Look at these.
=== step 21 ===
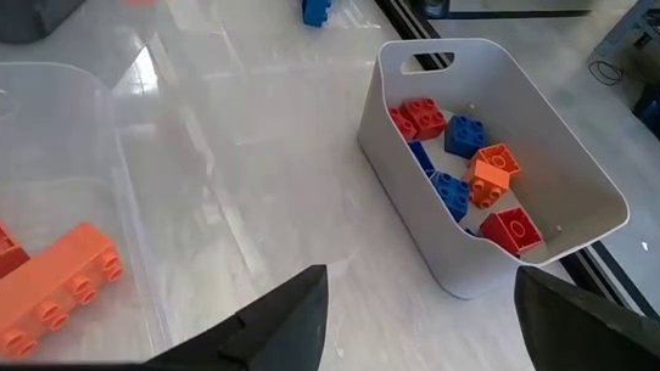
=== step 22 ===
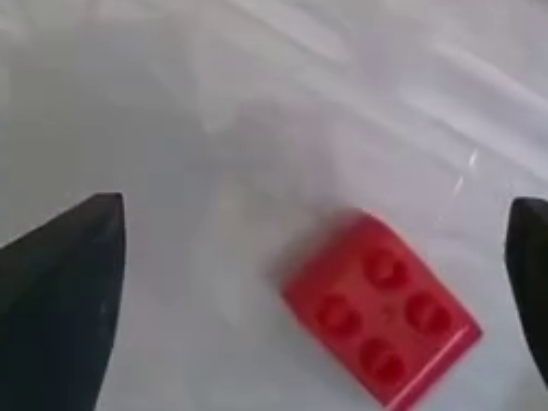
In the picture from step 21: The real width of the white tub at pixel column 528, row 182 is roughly 155 mm.
